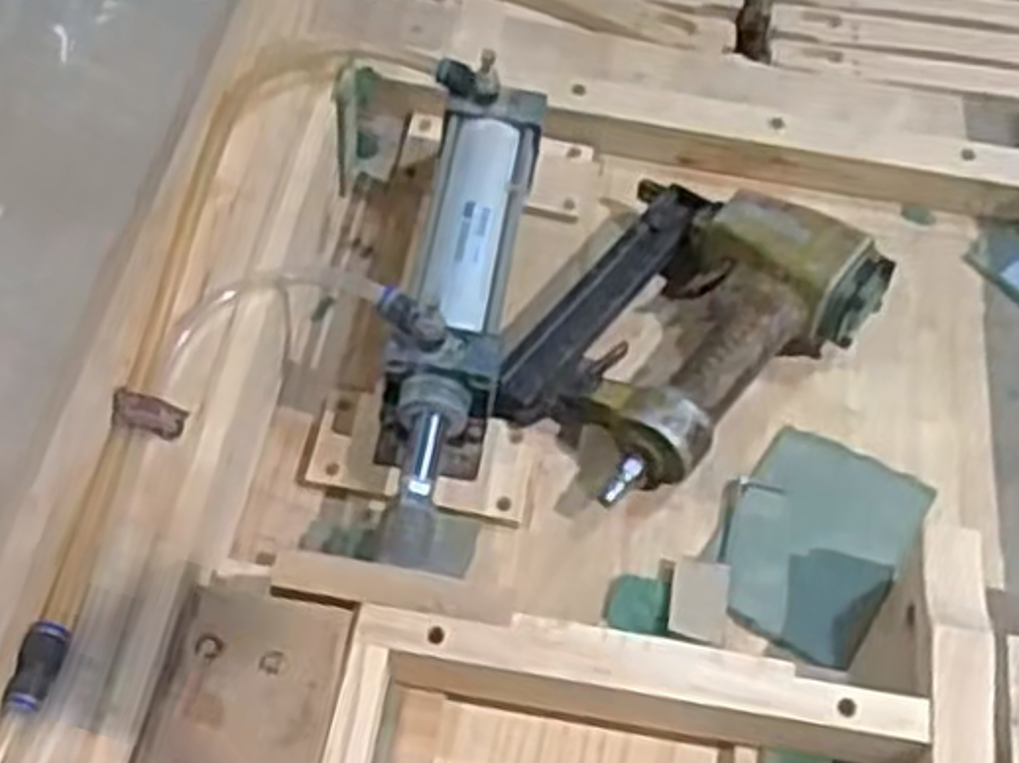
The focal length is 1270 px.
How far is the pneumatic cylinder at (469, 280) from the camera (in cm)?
71.3
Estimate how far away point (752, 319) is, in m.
0.712
